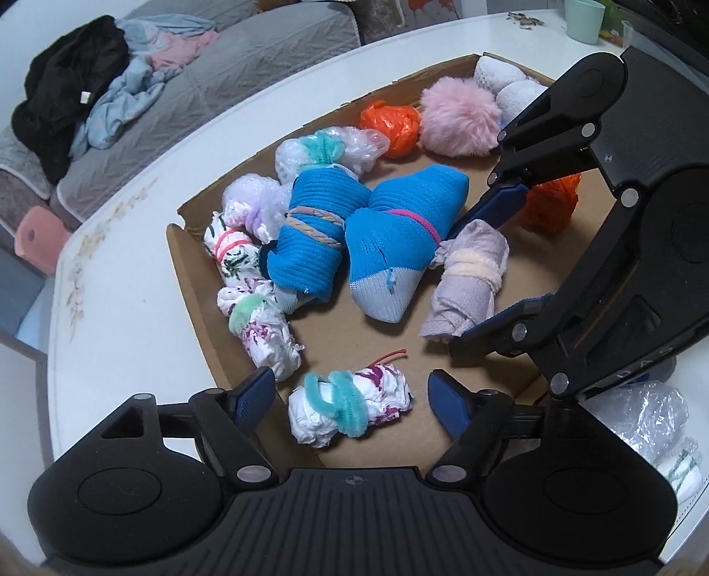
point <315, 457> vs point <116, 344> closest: point <315, 457>
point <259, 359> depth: 161 mm
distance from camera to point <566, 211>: 165 mm
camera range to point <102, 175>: 727 mm
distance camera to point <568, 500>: 44 mm
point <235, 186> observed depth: 218 mm
